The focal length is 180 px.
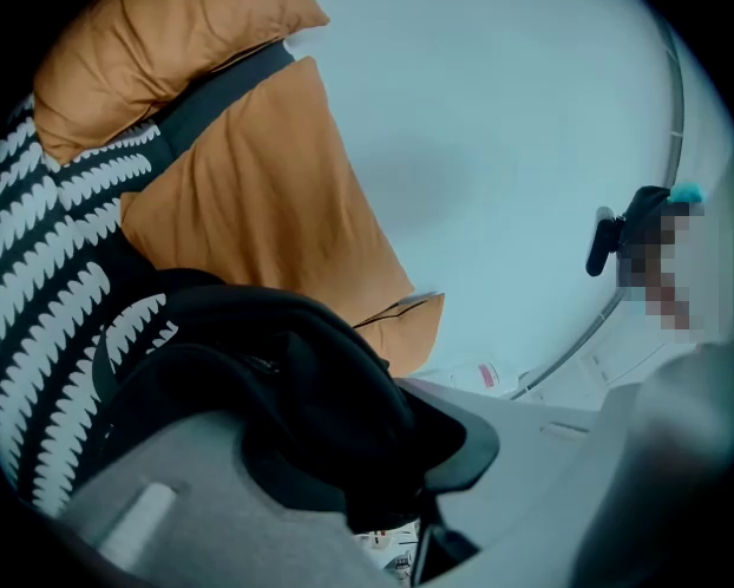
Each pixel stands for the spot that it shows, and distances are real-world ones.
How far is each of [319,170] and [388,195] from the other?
0.267 m

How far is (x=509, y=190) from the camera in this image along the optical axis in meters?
0.406

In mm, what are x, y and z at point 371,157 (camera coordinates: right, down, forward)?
(9, -326, 363)

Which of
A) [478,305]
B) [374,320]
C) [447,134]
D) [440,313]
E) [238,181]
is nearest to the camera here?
[238,181]

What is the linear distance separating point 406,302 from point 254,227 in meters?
0.570

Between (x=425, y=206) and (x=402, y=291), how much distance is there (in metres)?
0.247

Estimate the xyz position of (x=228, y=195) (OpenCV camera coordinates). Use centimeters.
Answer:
(-18.4, -13.0, 18.3)

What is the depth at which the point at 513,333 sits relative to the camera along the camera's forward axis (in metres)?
1.006

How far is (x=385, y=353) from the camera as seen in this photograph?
0.592 meters

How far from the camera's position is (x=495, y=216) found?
468 mm

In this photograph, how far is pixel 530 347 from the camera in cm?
126.0

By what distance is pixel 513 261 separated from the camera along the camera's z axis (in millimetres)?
591

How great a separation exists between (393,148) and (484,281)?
23.69 inches

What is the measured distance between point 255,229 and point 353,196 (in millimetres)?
156

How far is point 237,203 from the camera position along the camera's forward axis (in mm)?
193

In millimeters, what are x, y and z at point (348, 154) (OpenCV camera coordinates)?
(-44, -330, 355)

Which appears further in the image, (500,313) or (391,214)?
(500,313)

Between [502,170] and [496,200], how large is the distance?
0.296 ft

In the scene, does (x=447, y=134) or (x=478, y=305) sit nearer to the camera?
(x=447, y=134)

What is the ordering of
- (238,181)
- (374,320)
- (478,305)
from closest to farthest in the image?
1. (238,181)
2. (374,320)
3. (478,305)

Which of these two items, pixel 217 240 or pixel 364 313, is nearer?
pixel 217 240

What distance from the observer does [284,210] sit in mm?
221

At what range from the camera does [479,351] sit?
1125 mm
